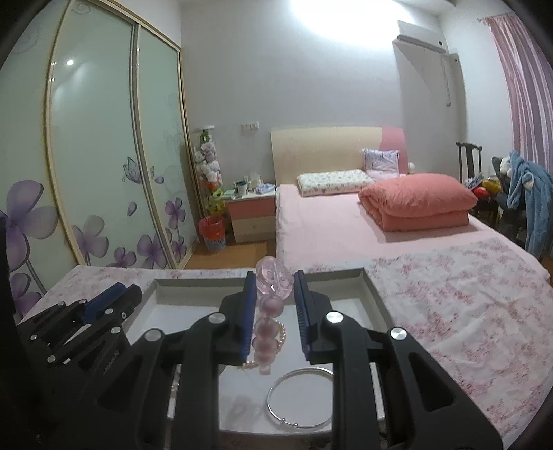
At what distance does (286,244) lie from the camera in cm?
107.3

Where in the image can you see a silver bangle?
[300,397]

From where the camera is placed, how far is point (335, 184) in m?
1.682

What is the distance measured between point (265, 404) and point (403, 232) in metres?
1.131

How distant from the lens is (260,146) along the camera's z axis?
205.0 centimetres

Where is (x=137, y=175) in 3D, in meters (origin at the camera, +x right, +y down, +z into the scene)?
(-0.968, -0.350, 1.227)

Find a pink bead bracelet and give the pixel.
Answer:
(268, 311)

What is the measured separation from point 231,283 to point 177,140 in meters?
1.962

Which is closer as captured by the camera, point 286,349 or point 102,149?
point 286,349

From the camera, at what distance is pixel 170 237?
1602 millimetres

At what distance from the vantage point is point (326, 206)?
4.824 ft

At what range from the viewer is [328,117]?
1.915 meters

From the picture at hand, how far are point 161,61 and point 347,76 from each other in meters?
1.853

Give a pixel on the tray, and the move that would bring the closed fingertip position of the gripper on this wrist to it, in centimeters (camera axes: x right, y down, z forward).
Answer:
(373, 294), offset (12.0, 4.8, 10.4)

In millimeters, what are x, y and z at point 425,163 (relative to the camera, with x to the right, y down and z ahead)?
(1804, -749, 2012)

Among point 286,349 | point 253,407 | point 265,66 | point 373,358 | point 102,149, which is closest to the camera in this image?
point 373,358

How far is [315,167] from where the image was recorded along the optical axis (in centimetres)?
204.0

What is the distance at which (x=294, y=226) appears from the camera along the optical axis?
1.247m

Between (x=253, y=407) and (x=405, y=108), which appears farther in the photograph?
(x=405, y=108)

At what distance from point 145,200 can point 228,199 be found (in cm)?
79.3
